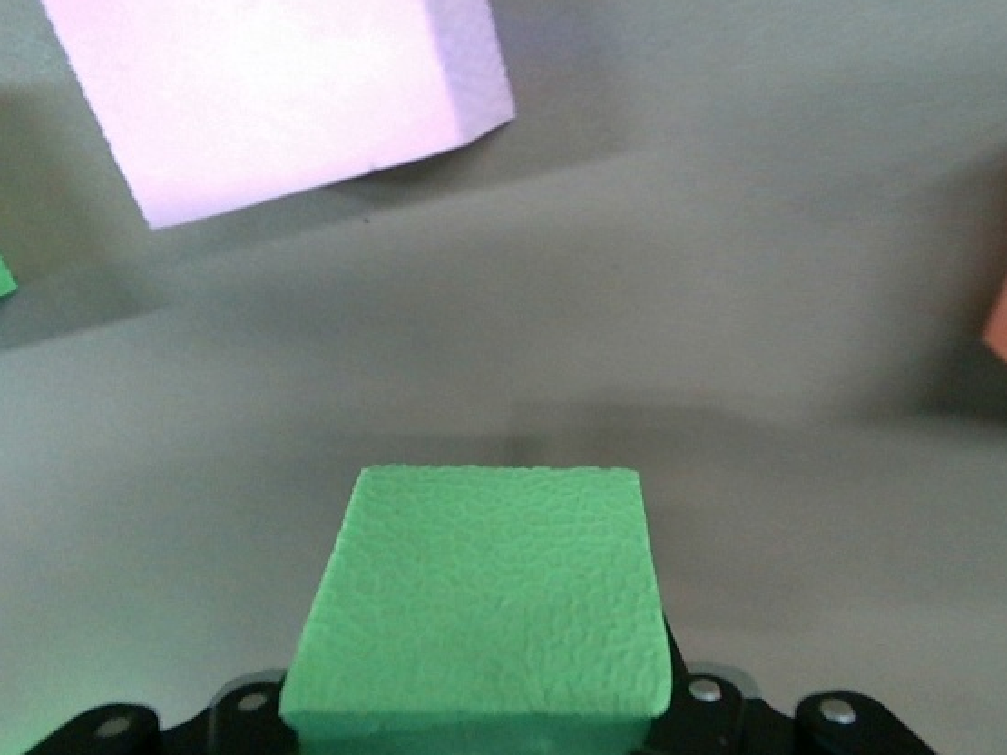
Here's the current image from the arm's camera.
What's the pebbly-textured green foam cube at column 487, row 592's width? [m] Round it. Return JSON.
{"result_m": 0.06}
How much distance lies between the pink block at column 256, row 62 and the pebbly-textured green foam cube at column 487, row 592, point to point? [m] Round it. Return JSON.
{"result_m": 0.10}
